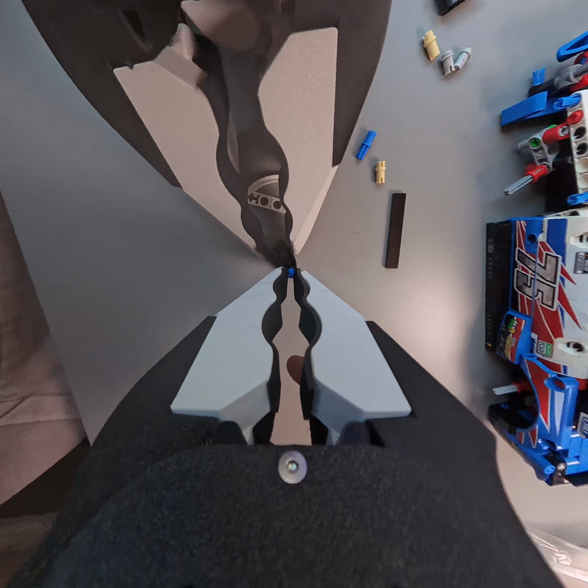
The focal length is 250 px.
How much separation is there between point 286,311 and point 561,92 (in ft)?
0.655

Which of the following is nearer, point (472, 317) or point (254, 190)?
point (254, 190)

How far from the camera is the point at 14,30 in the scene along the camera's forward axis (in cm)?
12.3

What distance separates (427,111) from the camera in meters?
0.146

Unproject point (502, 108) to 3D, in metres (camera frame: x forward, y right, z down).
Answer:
(0.148, 0.125, -0.111)

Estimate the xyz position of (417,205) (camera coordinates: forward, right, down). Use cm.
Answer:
(16.0, 8.1, -5.8)

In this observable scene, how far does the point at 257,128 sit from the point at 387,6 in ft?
0.305

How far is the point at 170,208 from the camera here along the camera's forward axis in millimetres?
151

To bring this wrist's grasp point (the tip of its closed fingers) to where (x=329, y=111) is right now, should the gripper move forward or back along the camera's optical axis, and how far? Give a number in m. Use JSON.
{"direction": "back", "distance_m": 0.069}

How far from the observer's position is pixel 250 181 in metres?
0.150

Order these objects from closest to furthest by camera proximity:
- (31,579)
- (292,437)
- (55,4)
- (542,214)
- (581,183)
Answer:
(31,579)
(55,4)
(581,183)
(542,214)
(292,437)

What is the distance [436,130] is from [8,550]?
93.05 inches

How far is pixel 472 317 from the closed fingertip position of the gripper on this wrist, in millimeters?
141

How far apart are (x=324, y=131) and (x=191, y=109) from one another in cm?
4.6

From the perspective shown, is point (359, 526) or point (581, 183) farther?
point (581, 183)

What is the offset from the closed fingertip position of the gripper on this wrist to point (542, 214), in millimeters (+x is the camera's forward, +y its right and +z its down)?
(6, 160, -37)

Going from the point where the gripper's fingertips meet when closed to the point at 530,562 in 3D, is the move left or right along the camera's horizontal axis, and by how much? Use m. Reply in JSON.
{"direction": "right", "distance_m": 0.040}

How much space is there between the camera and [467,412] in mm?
63

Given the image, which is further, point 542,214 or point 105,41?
point 542,214

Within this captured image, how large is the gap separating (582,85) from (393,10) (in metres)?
0.106

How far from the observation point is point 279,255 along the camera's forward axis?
158mm

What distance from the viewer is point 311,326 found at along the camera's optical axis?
102mm

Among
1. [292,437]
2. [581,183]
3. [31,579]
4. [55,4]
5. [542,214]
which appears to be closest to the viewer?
[31,579]

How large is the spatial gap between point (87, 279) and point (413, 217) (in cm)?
21.6

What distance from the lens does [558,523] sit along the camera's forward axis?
255mm

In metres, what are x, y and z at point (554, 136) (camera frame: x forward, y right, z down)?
(0.131, 0.138, -0.084)

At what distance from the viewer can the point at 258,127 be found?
14.2cm
